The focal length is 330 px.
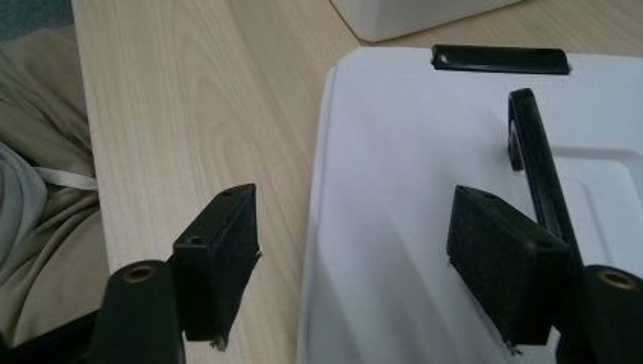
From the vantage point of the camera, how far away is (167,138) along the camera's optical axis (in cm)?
18.7

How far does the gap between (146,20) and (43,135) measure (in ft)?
0.50

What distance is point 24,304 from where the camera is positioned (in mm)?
223

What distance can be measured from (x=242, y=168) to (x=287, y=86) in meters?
0.06

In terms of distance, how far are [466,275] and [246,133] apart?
0.14 metres

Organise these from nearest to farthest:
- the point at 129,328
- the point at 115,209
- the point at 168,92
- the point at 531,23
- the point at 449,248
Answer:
1. the point at 129,328
2. the point at 449,248
3. the point at 115,209
4. the point at 168,92
5. the point at 531,23

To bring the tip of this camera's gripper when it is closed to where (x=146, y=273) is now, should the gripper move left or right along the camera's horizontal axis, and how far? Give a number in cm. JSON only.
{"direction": "left", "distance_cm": 4.5}

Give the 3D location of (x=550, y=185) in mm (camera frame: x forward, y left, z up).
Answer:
(92, -65, -1)

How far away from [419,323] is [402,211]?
0.04 meters

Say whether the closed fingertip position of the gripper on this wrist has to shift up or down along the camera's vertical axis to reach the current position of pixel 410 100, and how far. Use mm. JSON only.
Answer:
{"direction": "up", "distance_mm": 48}

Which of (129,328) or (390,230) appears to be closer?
(129,328)

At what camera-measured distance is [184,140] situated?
0.611ft

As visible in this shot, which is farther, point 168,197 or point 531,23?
point 531,23

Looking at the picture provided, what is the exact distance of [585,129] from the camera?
0.15m

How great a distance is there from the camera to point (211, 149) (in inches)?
7.21

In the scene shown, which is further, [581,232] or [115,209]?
[115,209]

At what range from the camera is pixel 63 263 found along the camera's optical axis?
24.1 cm

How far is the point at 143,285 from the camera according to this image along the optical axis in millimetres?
62

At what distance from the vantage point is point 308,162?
17.9cm

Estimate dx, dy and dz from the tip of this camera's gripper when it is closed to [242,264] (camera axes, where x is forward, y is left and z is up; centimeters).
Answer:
(-2.6, 2.9, -1.3)

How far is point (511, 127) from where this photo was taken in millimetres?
108

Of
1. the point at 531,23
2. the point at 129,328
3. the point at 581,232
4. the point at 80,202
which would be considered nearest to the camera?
the point at 129,328

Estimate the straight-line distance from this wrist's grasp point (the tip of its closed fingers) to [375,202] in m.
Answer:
0.03

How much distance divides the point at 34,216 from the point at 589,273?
1.099 ft

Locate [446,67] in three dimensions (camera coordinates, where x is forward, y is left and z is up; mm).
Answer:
(168, -65, 59)

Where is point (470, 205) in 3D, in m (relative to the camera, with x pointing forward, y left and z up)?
(0.088, -0.041, -0.006)

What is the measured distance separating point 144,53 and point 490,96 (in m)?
0.21
